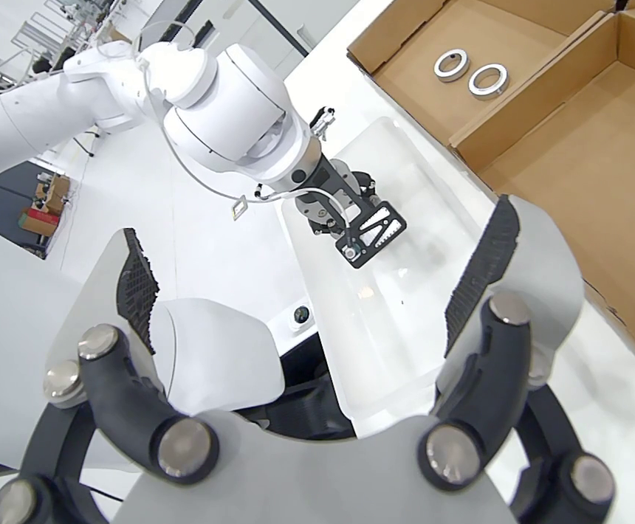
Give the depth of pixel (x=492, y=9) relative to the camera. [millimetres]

477 millimetres.

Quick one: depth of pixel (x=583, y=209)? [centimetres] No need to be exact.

34 centimetres.

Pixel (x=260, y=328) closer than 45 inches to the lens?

Yes.

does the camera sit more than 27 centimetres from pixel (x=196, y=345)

Yes.

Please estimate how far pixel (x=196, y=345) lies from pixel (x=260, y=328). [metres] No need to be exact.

0.15 metres.

